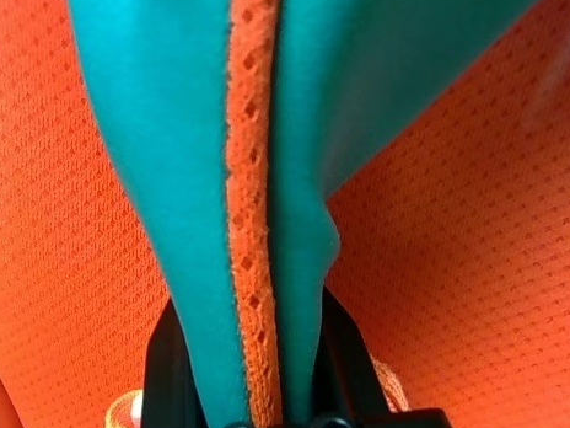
The teal shoulder strap at pixel [248, 178] and the point at [101, 310]: which one is nearer to the camera?
the teal shoulder strap at pixel [248, 178]
is the point at [65, 78] more distant from the lens than the point at [441, 330]
no
Farther one, the point at [47, 101] or the point at [521, 415]?
the point at [521, 415]
